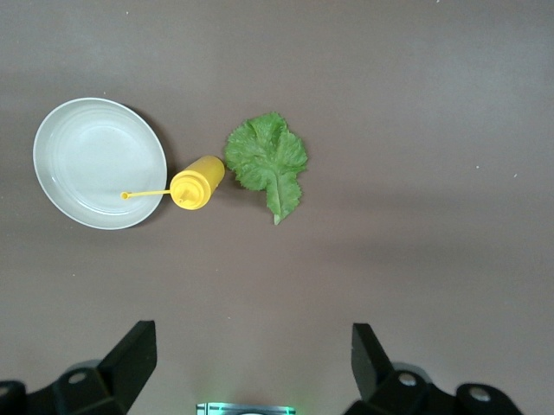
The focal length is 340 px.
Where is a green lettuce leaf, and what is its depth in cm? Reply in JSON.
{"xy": [268, 160], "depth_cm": 51.0}
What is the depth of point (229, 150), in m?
0.506
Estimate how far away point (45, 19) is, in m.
0.463
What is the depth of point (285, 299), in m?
0.594
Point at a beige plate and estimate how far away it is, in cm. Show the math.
Location: (99, 162)
Edge pixels: (49, 113), (150, 214)
Apparent size = sqrt((150 - 49)**2 + (214 - 113)**2) = 143 px
Actual size ~ 19.9 cm
Distance = focal length * actual size / apparent size = 340 * 19.9 / 143 = 47.3 cm
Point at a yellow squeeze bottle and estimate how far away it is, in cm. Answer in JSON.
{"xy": [197, 182], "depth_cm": 37.9}
